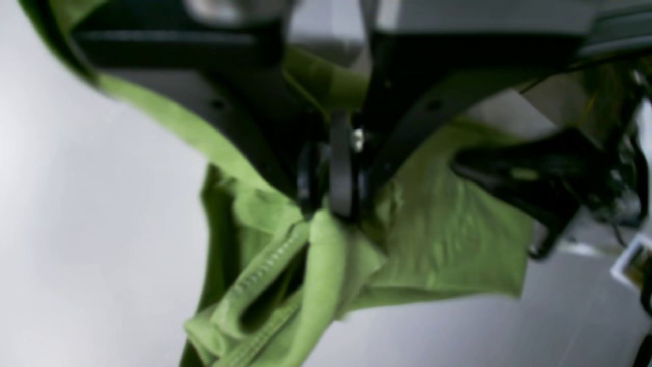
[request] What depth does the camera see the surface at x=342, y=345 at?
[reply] Looks like 26.2 centimeters.
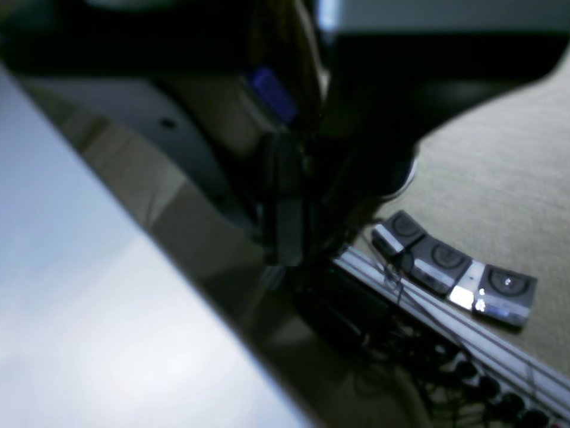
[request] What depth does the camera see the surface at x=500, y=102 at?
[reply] Looks like 87.2 centimeters.
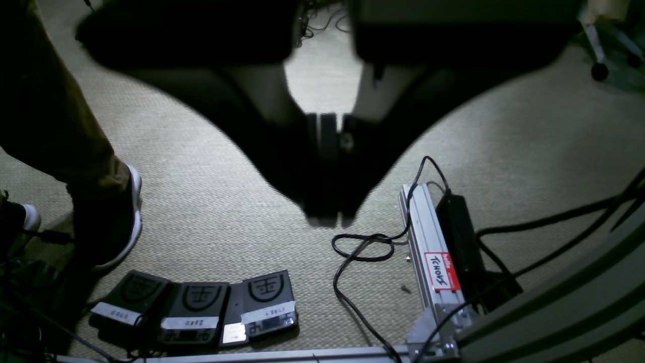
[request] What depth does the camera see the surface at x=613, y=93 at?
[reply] Looks like 104.0 centimeters.
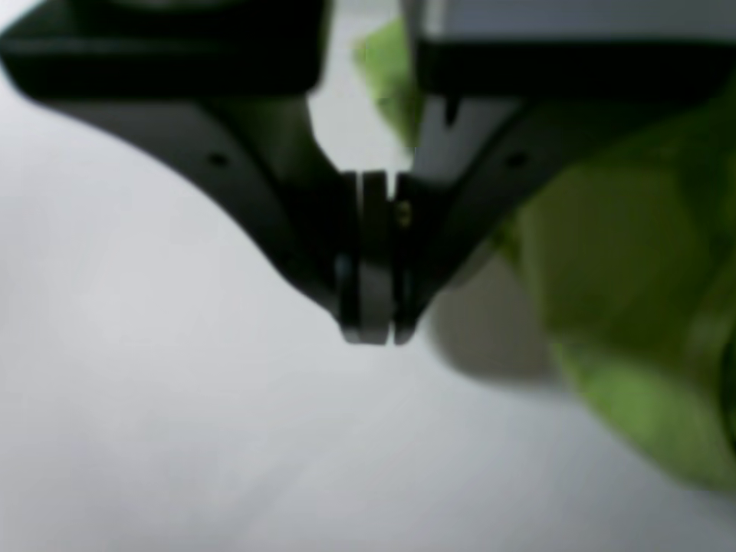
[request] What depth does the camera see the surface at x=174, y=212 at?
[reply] Looks like 15.3 centimeters.
